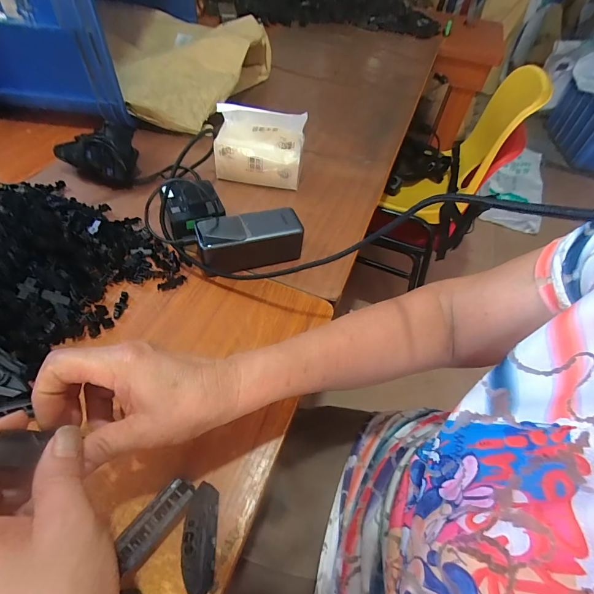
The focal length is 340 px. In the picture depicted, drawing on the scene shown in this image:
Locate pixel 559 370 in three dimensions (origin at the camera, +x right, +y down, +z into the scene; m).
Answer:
(0.162, 0.046, 0.212)

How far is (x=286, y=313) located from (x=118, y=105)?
49.2 cm

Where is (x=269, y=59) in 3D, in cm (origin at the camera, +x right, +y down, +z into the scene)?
(-6.7, -56.7, 82.2)

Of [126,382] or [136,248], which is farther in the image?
[136,248]

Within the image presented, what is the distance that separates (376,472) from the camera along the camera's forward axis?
0.36 metres

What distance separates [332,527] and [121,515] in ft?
0.67

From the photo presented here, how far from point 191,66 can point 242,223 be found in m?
0.42

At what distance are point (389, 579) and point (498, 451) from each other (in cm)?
12.9

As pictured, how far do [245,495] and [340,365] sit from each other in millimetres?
137

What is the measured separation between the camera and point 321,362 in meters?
0.28

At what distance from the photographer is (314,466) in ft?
1.31

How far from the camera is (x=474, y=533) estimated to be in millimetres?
189

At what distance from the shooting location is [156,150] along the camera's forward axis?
0.65 m

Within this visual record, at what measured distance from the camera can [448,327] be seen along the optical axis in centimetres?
31.4

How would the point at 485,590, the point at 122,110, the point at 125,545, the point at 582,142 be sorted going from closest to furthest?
the point at 485,590 < the point at 125,545 < the point at 122,110 < the point at 582,142

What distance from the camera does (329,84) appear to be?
87.5cm

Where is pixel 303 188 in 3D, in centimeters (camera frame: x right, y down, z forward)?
(1.1, -17.9, 56.8)

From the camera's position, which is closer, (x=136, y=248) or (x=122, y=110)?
(x=136, y=248)

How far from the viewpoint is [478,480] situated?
21.6 centimetres

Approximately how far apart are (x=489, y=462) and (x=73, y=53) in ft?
2.46

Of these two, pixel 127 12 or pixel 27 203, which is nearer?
pixel 27 203

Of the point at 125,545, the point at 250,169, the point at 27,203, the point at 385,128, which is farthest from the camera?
the point at 385,128

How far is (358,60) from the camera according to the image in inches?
40.32
